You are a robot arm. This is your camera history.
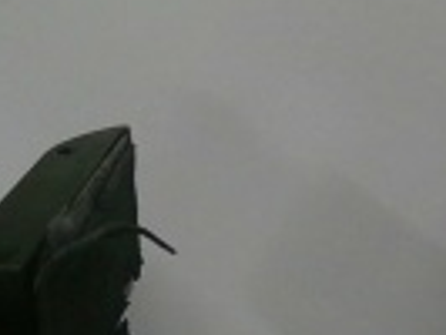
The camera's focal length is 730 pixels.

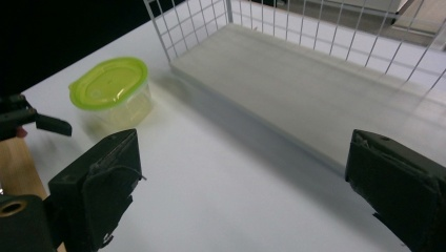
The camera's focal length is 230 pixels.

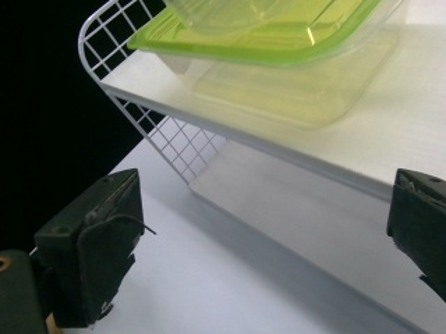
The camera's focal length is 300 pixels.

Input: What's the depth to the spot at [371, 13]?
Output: 0.110 m
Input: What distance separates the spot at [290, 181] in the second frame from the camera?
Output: 0.240 m
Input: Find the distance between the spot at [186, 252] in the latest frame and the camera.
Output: 0.393 m
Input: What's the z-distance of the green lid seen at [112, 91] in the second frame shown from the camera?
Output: 0.289 m
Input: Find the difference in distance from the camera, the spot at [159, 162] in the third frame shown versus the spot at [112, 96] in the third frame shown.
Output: 0.200 m
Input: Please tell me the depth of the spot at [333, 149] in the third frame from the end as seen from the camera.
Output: 0.135 m
